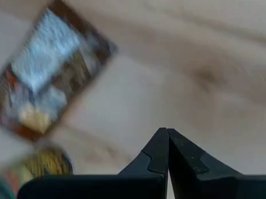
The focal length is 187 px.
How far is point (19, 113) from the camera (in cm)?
18.6
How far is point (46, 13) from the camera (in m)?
0.177
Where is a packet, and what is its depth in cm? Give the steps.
Pixel: (49, 74)
Endpoints: (1, 125), (87, 22)
Size in pixels = √((87 - 1)² + (125 - 22)²) = 134 px
Real size ≈ 13.5 cm
Distance from the camera = focal length · real size / size in pixels = 187 · 13.5 / 134 = 18.8 cm
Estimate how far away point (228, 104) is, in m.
0.156
